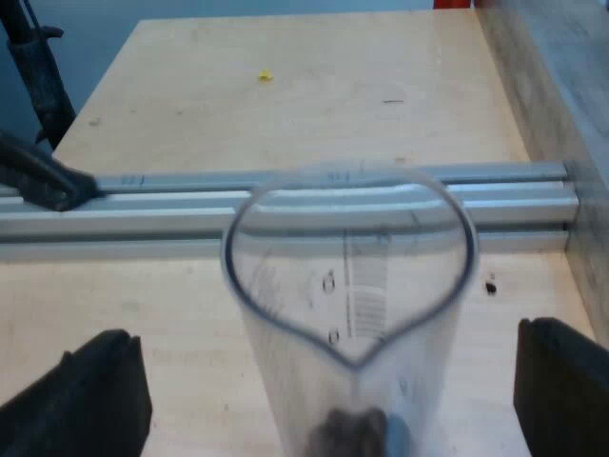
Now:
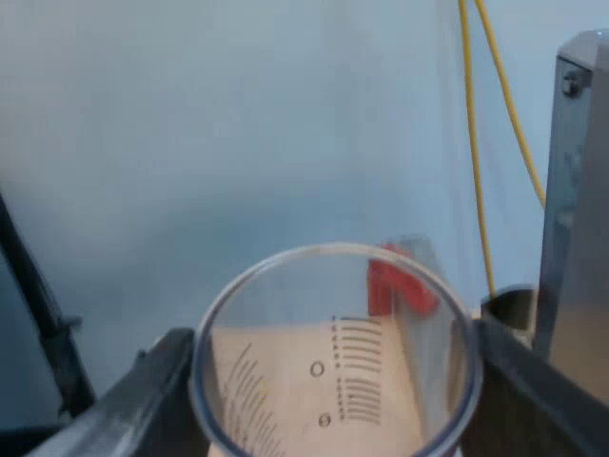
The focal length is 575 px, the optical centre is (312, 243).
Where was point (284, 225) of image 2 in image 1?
out of view
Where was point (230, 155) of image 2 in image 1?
out of view
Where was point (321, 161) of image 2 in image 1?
out of view
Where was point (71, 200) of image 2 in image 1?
out of view
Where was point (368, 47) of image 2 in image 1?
out of view
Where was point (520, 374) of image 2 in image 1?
on the gripper
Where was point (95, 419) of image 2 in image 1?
on the gripper
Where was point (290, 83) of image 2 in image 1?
out of view
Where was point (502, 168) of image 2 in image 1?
out of view
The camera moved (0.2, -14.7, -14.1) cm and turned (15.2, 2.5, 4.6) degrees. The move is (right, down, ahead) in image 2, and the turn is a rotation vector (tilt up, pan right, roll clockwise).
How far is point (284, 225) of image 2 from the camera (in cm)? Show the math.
In image 1: out of view, so can't triangulate
Estimated depth ≈ 107.1 cm
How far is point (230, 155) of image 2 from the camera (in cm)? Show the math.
In image 1: out of view, so can't triangulate
Estimated depth ≈ 103.3 cm
